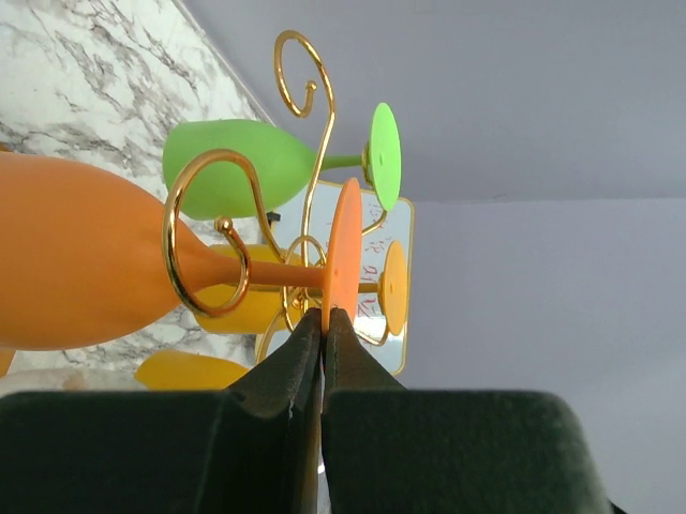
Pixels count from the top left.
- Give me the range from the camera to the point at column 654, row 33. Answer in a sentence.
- In camera coordinates, the point at column 654, row 33 has a depth of 0.505 metres.
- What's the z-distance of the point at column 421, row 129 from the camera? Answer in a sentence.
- Seen from the camera, the point at column 421, row 129 lies at a depth of 0.765 metres.
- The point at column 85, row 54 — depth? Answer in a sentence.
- Seen from the camera, the point at column 85, row 54 lies at a depth of 0.441 metres.
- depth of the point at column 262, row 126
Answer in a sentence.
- The camera sees the point at column 262, row 126 at a depth of 0.317 metres.
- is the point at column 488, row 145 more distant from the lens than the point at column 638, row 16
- yes
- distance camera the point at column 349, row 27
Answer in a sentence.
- From where the picture was taken, the point at column 349, row 27 is about 0.575 metres away.
